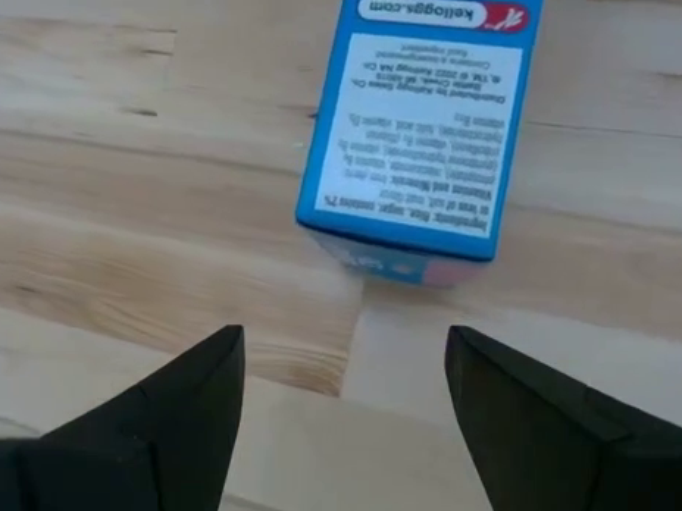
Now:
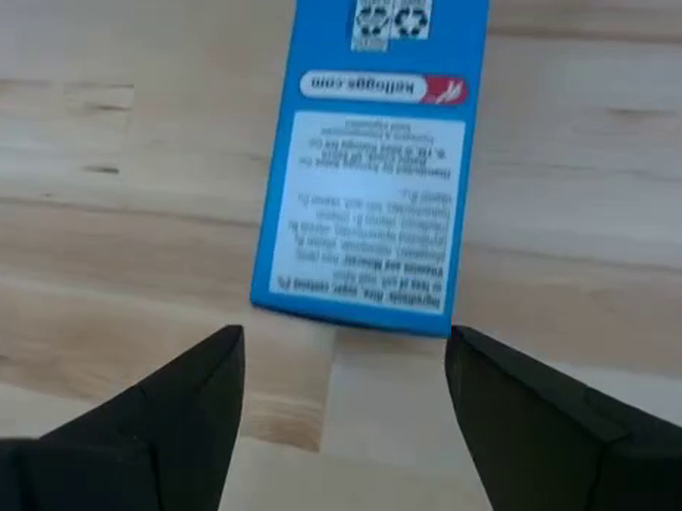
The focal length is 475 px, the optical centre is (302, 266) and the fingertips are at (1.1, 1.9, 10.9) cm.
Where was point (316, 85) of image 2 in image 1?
[374, 9]
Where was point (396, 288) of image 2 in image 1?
[443, 209]
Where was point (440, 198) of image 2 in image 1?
[492, 124]
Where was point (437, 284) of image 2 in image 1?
[484, 207]
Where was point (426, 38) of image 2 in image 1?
out of view
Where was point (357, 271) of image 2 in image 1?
[404, 191]
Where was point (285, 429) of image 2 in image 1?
[307, 374]
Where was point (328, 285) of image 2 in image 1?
[374, 205]
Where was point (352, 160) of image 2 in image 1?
[405, 83]
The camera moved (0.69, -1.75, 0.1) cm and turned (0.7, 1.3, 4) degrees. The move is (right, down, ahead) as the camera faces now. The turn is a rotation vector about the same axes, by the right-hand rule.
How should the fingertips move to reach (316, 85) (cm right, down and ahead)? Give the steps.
In image 1: (374, 9)
Lens distortion: small
Corrected for the turn = (374, 9) rotated by (-0.7, -1.3, -4) degrees = (345, 13)
Parallax in y = 13 - 85 = -72 px
Pixels from centre = 13 - 266 = -253 px
Depth = (focal length * move down - pixels from centre * move ahead) / parallax = (475 * (-1.75) - (-253) * 0.1) / (-72) = (-831.25 - (-25.3)) / (-72) = -805.95 / (-72) = 11.2 cm
Right of the camera = (x - centre x) * depth / focal length = (316 - 302) * 11.2 / 475 = 0.3 cm
Down from the camera = (y - centre y) * depth / focal length = (85 - 266) * 11.2 / 475 = -4.3 cm
Offset = (right, down, depth) - fingertips = (0.3, -4.3, 11.2) - (1.1, 1.9, 10.9) = (-0.8, -6.2, 0.3) cm
Between the fingers? no
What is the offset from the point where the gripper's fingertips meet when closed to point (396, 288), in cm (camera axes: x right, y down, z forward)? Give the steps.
In image 1: (443, 209)
Lens distortion: small
Corrected for the turn = (443, 209) rotated by (-0.7, -1.3, -4) degrees = (427, 206)
Parallax in y = 206 - 288 = -82 px
Pixels from centre = 206 - 266 = -60 px
Depth = (focal length * move down - pixels from centre * move ahead) / parallax = (475 * (-1.75) - (-60) * 0.1) / (-82) = (-831.25 - (-6)) / (-82) = -825.25 / (-82) = 10.1 cm
Right of the camera = (x - centre x) * depth / focal length = (396 - 302) * 10.1 / 475 = 2.0 cm
Down from the camera = (y - centre y) * depth / focal length = (288 - 266) * 10.1 / 475 = 0.5 cm
Offset = (right, down, depth) - fingertips = (2.0, 0.5, 10.1) - (1.1, 1.9, 10.9) = (0.9, -1.4, -0.8) cm
Between the fingers? maybe
